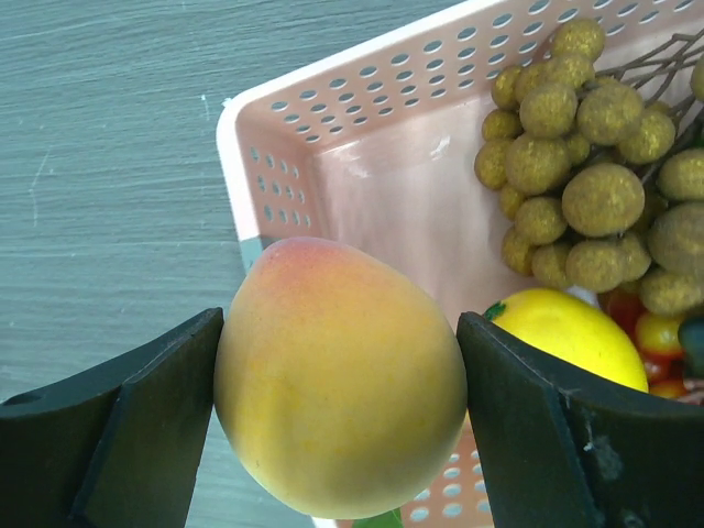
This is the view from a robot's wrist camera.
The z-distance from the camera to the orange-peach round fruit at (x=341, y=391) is 10.6 centimetres.
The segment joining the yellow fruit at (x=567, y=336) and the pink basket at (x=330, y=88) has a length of 15.0 centimetres.
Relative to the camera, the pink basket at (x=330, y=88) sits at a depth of 20.0 centimetres.
